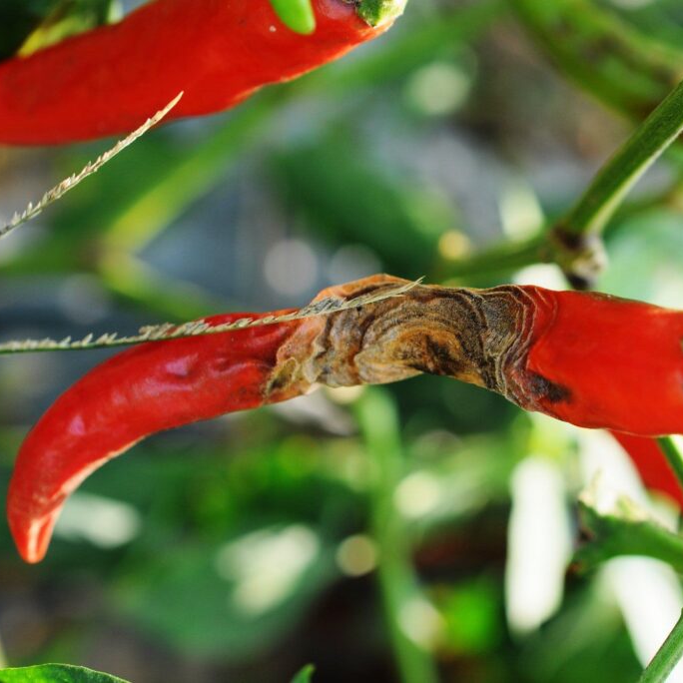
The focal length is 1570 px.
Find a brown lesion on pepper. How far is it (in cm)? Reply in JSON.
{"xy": [415, 342], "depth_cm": 20.8}
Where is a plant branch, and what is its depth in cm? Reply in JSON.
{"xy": [639, 160], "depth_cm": 21.9}
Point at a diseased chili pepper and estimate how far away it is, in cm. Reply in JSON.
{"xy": [370, 352], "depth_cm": 20.9}
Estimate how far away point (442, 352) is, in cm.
20.7
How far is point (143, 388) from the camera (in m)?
0.22
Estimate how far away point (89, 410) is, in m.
0.22
